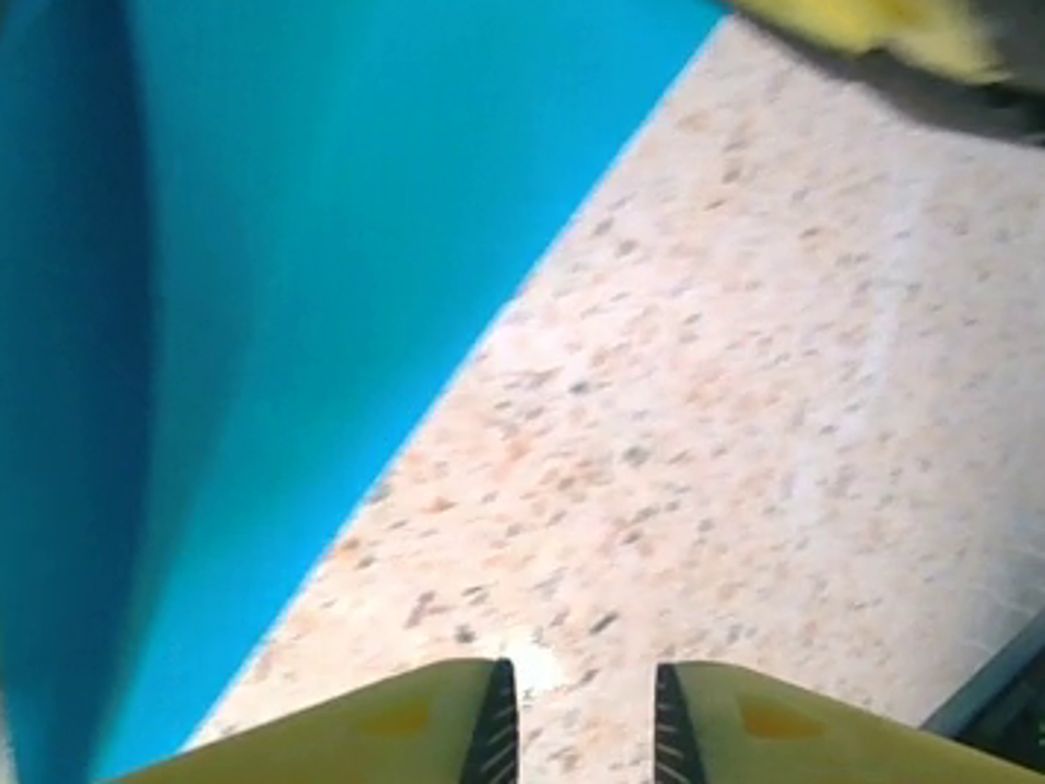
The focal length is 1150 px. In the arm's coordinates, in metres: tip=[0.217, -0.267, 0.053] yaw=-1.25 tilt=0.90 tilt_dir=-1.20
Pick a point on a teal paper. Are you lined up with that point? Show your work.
Teal paper: at (318, 69)
Where the gripper would land if it went straight down: (261, 516)
Offset right in the picture ≈ 0.013 m
Offset up in the picture ≈ 0.045 m
Picture right, in the arm's axes = (cos(yaw), sin(yaw)) = (cos(-1.25), sin(-1.25)) = (0.315, -0.949)
Picture up, in the arm's axes = (-sin(yaw), cos(yaw)) = (0.949, 0.315)
Move = offset right · picture right + offset up · picture up = 0.013 · (0.315, -0.949) + 0.045 · (0.949, 0.315) = (0.047, 0.002) m
Target = tip + move = (0.217, -0.267) + (0.047, 0.002) = (0.264, -0.265) m
Distance to move = √(0.047² + 0.002²) = 0.047 m
Lined up (within 0.02 m)? 0.047 ≥ 0.02, so no
